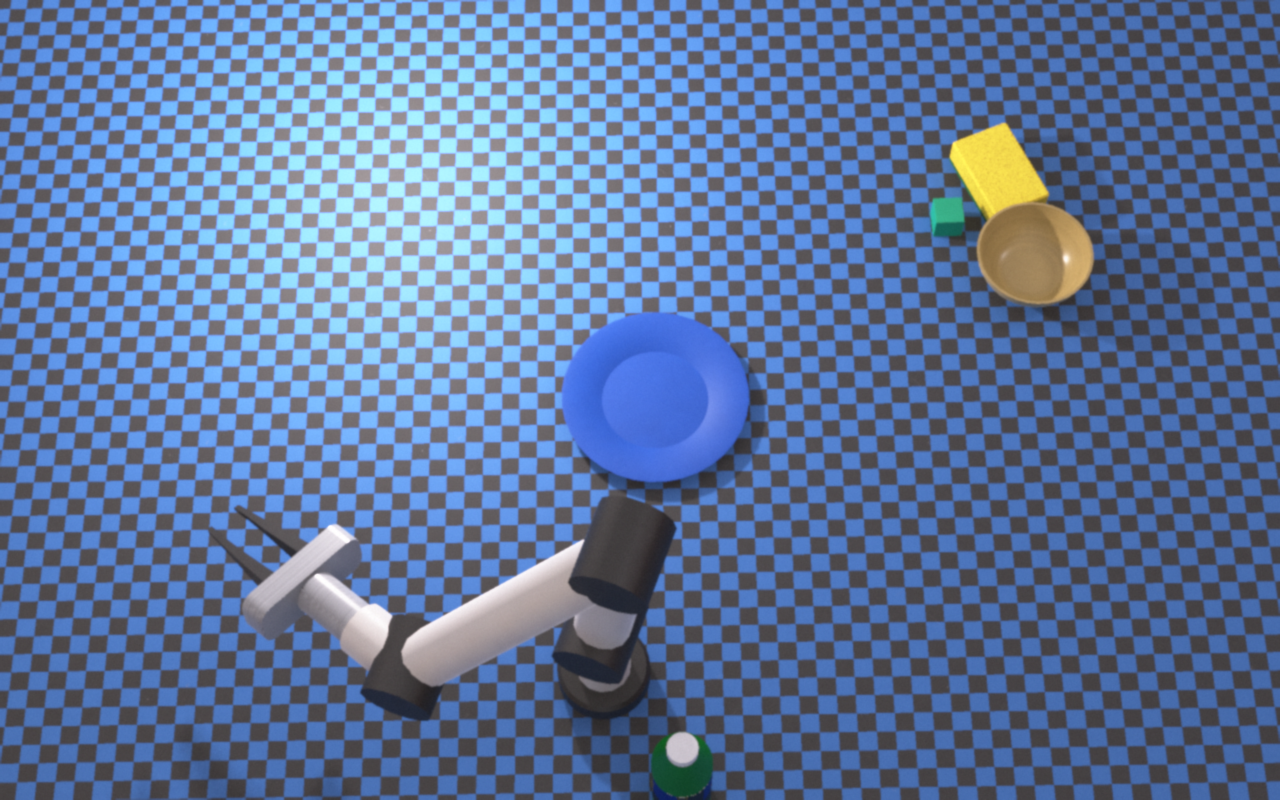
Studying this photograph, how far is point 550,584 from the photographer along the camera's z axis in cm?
185.9

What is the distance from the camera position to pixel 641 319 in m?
2.346

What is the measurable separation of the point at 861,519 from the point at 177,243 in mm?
846

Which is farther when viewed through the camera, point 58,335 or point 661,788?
point 58,335

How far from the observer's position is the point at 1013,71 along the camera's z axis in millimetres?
2497

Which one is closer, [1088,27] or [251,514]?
[251,514]

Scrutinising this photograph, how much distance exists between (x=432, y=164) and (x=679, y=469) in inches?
19.23

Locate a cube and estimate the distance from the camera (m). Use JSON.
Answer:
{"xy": [947, 217], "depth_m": 2.376}

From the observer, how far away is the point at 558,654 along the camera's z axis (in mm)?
2030

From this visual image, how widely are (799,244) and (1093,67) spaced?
431 millimetres

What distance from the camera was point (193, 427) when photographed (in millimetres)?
2311

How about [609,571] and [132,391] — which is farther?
[132,391]

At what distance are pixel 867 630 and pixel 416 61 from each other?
34.69 inches

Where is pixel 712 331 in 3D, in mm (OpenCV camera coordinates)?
(81, -77, 2338)

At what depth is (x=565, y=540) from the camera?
224.9cm

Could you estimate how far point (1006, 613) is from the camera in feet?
7.245

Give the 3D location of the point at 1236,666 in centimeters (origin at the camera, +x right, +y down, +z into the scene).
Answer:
(62.2, 27.8, 218.1)

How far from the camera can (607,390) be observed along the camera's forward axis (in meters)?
2.320

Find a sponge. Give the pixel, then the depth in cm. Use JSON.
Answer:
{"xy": [996, 171], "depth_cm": 239.5}
